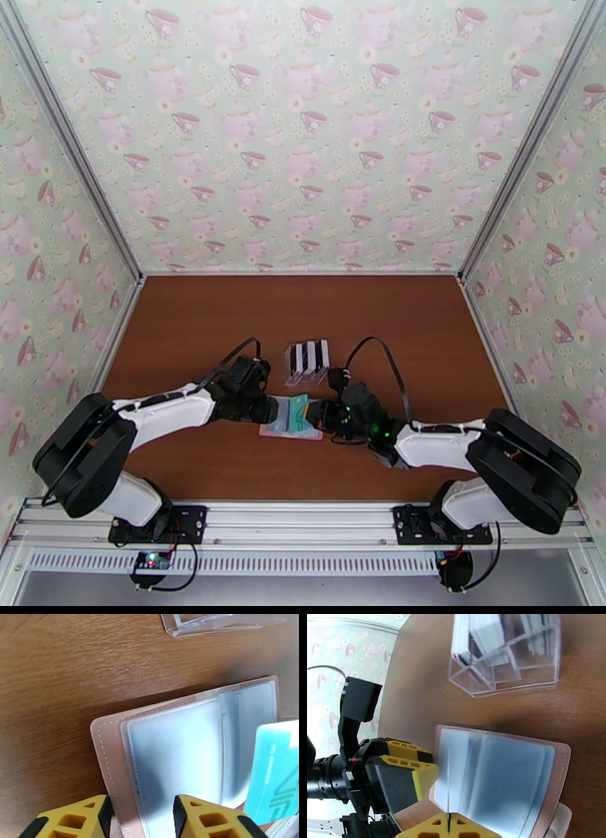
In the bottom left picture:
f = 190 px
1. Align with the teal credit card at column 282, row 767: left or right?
Hmm, right.
